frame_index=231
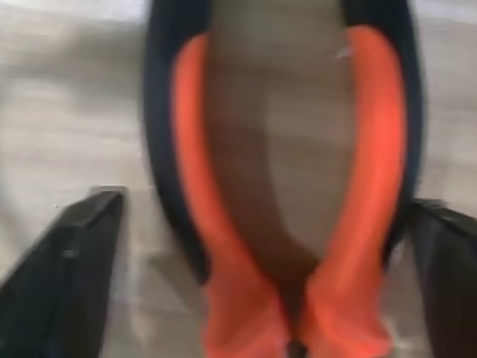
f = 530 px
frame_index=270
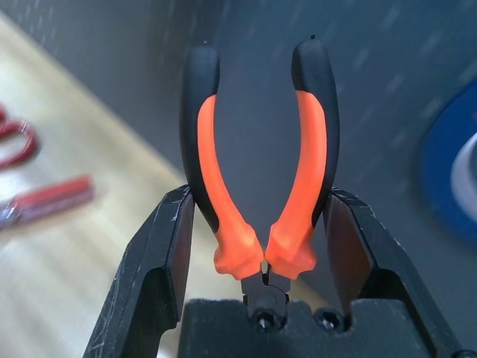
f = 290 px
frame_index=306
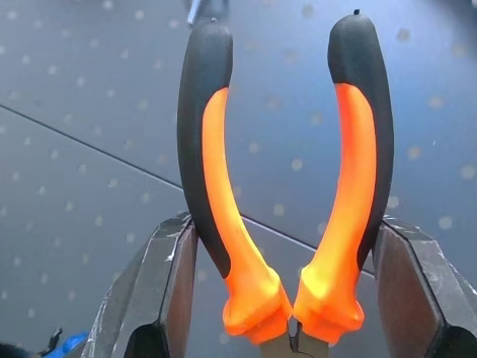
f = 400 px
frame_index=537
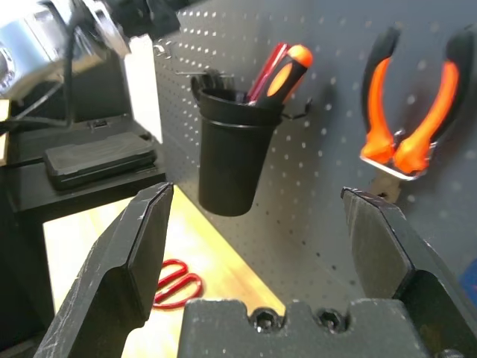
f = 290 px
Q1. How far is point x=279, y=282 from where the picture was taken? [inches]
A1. 17.0 inches

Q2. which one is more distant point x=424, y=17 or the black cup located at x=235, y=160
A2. The black cup located at x=235, y=160

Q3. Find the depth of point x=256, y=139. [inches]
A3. 10.7 inches

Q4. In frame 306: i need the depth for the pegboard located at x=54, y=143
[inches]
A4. 10.6 inches

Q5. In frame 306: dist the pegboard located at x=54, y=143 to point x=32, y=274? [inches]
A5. 3.4 inches

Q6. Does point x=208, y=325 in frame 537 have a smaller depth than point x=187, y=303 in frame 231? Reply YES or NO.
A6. YES

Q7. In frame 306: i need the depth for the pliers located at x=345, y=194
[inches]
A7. 4.5 inches

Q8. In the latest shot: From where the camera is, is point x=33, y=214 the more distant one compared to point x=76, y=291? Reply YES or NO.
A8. YES

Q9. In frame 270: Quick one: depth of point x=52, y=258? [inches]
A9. 9.6 inches

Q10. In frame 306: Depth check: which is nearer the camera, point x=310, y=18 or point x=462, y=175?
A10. Point x=462, y=175

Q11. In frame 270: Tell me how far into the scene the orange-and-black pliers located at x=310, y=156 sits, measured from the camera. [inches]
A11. 4.7 inches

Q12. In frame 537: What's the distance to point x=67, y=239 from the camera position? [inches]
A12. 21.8 inches

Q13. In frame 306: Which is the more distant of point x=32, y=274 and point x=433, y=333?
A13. Point x=32, y=274

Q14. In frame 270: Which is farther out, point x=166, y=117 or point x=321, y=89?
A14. Point x=166, y=117

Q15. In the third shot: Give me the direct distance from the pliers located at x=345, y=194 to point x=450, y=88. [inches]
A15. 4.5 inches

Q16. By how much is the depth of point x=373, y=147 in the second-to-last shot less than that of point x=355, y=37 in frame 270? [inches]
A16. 2.3 inches

